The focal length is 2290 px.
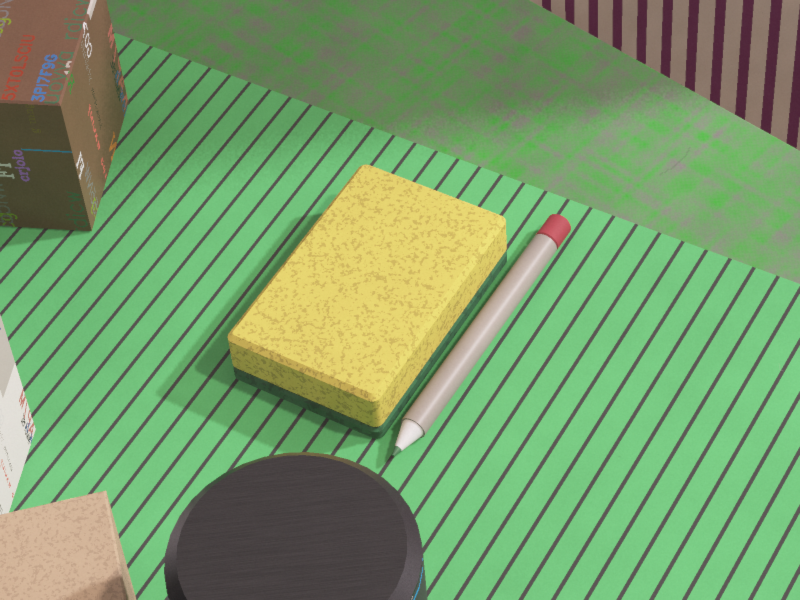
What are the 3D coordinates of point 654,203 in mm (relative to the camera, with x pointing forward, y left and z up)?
(876, -97, 37)

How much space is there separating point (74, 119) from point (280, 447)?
14.7 cm

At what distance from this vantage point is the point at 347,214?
0.85m

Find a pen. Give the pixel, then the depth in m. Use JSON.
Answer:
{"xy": [482, 331], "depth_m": 0.828}

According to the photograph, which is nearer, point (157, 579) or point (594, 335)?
point (157, 579)

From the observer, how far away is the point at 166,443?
32.13 inches

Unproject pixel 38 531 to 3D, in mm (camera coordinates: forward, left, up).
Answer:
(713, 112, -72)

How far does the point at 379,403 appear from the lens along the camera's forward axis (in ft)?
2.61

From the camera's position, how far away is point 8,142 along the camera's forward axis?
85.0 centimetres

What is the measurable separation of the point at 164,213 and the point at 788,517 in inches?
10.64

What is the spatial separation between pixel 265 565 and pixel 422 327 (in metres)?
0.18

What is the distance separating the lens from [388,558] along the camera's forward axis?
64.7 centimetres

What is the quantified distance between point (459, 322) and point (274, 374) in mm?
72

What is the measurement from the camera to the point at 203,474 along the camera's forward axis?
806mm

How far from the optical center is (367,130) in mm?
910

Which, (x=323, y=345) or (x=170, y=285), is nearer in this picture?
(x=323, y=345)

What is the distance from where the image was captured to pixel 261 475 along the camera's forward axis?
669 mm
